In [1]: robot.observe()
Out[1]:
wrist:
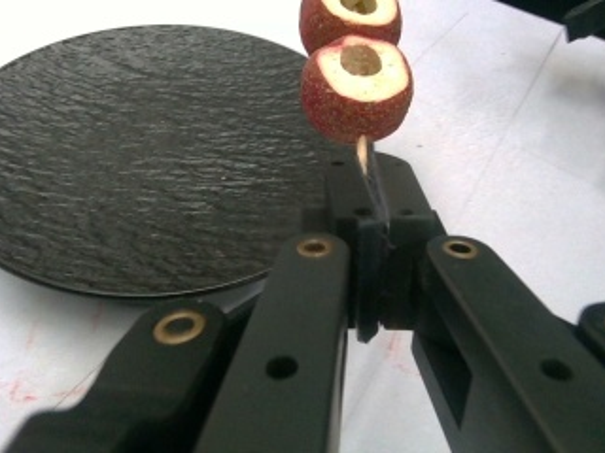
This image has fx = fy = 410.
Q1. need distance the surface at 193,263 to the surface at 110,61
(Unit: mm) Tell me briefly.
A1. Approximately 162 millimetres.

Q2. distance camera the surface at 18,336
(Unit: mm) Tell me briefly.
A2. About 171 millimetres.

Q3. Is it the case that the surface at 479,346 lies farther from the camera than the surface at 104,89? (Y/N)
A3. N.

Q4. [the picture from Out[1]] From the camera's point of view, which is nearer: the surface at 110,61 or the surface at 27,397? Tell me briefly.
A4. Looks like the surface at 27,397.

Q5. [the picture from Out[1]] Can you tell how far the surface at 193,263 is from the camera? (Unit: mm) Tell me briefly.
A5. 178 millimetres.

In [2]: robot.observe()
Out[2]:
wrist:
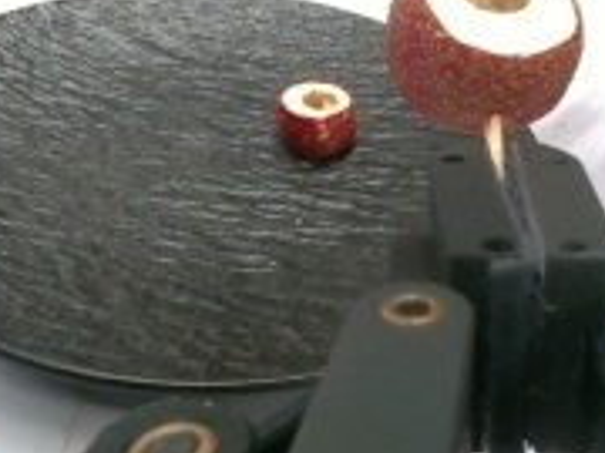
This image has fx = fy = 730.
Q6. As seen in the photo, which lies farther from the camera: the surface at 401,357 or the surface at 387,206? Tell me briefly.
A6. The surface at 387,206 is the more distant one.

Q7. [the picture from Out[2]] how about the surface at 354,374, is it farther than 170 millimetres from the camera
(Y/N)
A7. N.

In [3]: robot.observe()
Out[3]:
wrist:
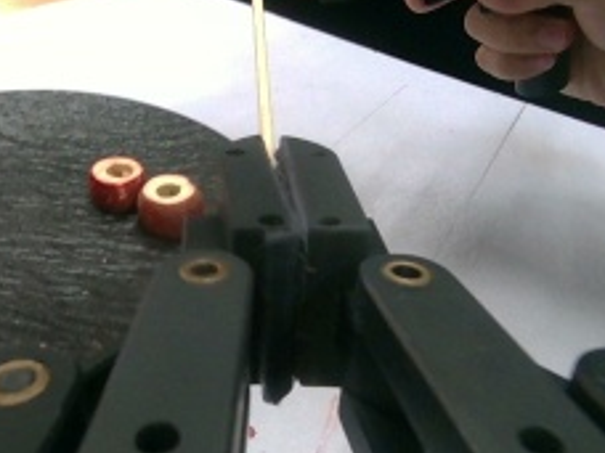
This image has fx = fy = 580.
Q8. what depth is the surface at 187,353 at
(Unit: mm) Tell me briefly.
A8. That's 64 millimetres.

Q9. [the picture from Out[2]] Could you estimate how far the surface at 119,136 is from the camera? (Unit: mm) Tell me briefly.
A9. Its depth is about 262 millimetres.

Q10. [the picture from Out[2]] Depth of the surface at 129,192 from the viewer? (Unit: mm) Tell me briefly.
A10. I'd estimate 241 millimetres.

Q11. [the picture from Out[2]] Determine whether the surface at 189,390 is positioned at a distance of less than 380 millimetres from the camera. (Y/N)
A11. Y.

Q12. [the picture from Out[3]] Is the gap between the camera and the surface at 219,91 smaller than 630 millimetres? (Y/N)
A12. Y.

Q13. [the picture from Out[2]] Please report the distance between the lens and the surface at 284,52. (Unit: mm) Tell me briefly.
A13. Close to 306 millimetres.

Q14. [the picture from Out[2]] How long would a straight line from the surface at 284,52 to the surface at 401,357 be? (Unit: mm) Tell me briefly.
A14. I get 248 millimetres.

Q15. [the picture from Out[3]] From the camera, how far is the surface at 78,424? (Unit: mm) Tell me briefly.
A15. It's about 59 millimetres away.

